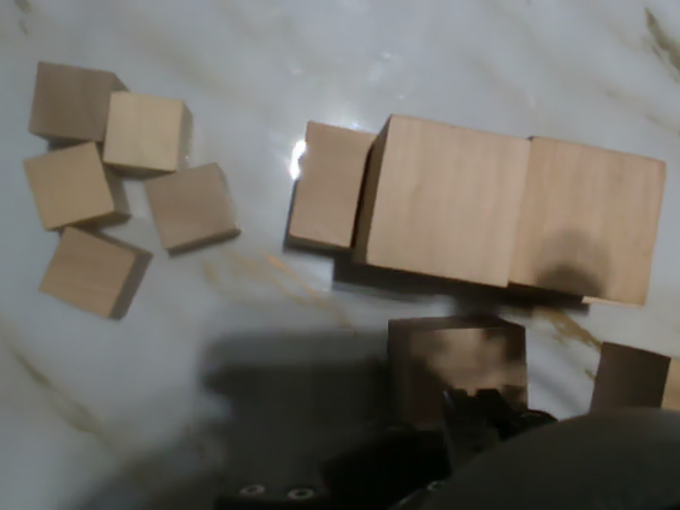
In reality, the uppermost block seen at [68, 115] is 30 mm wide.
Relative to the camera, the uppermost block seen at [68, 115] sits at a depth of 259 mm.
